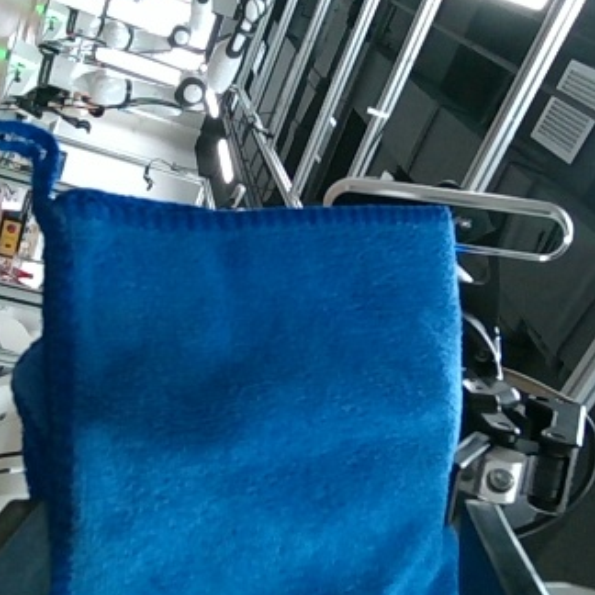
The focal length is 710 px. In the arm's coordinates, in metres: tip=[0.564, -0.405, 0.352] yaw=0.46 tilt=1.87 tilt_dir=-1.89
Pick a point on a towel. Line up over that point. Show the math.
Towel: at (259, 454)
Where the gripper would land: (165, 534)
Offset right in the picture ≈ 0.007 m
Offset up in the picture ≈ -0.020 m, after correcting for the viewing angle (in raw pixels, the point is above the landing spot)
Picture right, in the arm's axes = (cos(yaw), sin(yaw)) = (cos(0.46), sin(0.46)) = (0.896, 0.444)
Picture up, in the arm's axes = (-sin(yaw), cos(yaw)) = (-0.444, 0.896)
Move = offset right · picture right + offset up · picture up = 0.007 · (0.896, 0.444) + (-0.020) · (-0.444, 0.896) = (0.015, -0.015) m
New position = tip + move = (0.564, -0.405) + (0.015, -0.015) = (0.579, -0.420) m
Distance to move = √(0.015² + (-0.015)²) = 0.021 m
Lined up already (within 0.02 m)? 0.021 ≥ 0.02, so no
